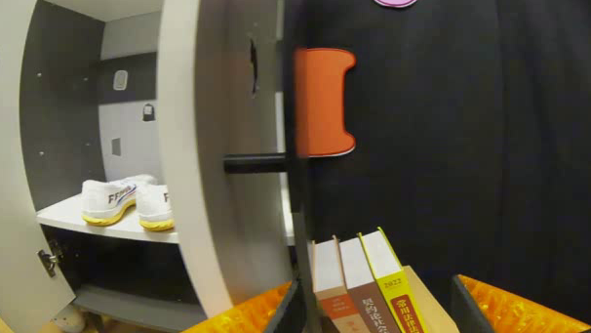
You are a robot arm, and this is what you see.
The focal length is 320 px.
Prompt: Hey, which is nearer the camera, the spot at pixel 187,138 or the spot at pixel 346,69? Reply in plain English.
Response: The spot at pixel 187,138, by the look of it.

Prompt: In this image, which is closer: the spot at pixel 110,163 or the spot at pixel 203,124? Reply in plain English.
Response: I'd say the spot at pixel 203,124.

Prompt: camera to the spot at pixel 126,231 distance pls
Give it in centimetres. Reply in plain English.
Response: Maybe 47.0 cm.

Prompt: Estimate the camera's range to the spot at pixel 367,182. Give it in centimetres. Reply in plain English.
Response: Approximately 77.8 cm.

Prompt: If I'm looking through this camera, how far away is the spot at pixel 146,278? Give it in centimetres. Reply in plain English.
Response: Depth: 64.5 cm.

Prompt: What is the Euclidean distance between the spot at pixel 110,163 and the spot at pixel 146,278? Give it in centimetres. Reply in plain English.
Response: That's roughly 33.0 cm.

